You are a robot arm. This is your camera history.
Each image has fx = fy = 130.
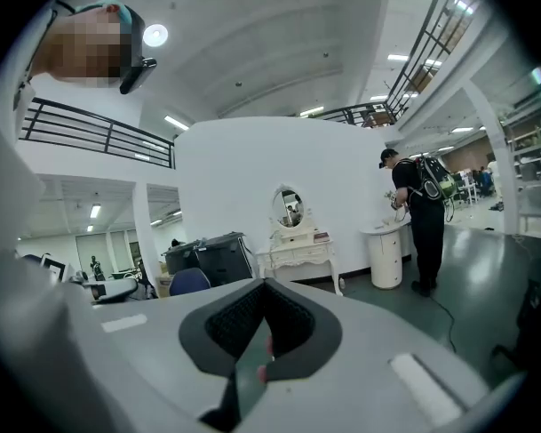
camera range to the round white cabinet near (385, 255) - 117cm.
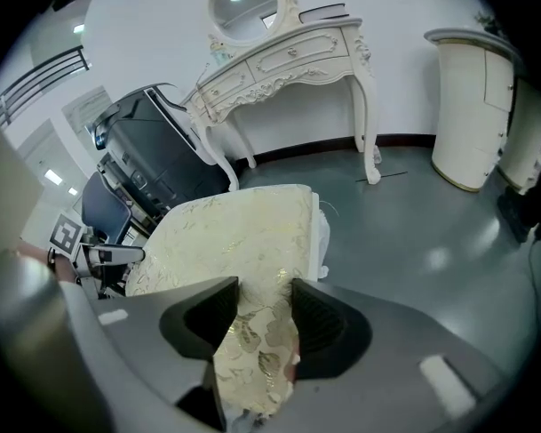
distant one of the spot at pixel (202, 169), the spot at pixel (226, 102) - The spot at pixel (202, 169).
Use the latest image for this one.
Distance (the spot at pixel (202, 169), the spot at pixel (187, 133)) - 28cm.
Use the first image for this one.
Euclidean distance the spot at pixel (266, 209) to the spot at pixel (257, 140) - 113cm.
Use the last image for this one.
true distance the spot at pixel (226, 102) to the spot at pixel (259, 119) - 46cm.
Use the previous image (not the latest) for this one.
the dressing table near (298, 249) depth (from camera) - 153cm.
